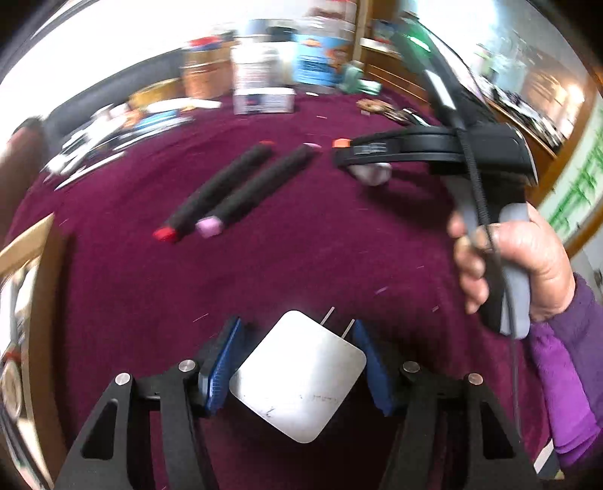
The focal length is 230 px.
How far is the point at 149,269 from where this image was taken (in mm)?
148

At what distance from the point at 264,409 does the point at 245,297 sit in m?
0.076

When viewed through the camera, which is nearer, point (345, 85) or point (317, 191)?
point (317, 191)

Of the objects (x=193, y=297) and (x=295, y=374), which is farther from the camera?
(x=193, y=297)

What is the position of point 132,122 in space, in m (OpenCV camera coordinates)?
(-0.303, -0.252, 0.287)

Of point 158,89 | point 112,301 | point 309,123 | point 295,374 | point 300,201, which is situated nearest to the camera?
point 295,374

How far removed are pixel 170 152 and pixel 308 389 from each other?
0.290 m

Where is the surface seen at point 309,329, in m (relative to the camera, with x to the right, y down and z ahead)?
(0.005, 0.032, 0.104)

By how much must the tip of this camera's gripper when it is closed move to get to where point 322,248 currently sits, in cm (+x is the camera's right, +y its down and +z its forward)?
(1.8, -4.3, 3.5)

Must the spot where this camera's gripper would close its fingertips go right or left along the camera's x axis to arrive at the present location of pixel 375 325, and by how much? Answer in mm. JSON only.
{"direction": "right", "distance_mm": 49}

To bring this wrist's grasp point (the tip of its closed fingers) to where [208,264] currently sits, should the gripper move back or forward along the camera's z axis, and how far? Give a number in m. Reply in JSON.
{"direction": "forward", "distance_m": 0.023}

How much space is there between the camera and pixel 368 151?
0.124 m

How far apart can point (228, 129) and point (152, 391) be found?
30.3 cm

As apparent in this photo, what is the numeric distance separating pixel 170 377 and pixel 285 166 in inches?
7.58

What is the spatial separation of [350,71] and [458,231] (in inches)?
15.42

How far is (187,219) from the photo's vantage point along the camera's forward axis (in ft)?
0.548

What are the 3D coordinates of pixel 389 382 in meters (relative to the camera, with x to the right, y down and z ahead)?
(0.034, 0.046, 0.072)

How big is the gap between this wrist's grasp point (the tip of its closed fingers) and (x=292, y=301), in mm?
15

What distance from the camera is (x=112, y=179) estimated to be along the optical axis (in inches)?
8.23

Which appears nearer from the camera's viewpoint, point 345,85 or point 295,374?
point 295,374

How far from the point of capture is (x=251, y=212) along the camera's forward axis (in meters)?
0.181

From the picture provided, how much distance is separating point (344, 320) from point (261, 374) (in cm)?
6.7

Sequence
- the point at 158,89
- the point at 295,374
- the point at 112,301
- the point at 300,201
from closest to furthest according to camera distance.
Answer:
the point at 295,374 → the point at 112,301 → the point at 300,201 → the point at 158,89

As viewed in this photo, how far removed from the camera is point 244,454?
90mm

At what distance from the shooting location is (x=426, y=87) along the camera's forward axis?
8.8 cm

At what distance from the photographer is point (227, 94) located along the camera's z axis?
0.348 meters

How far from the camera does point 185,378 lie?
6.8 centimetres
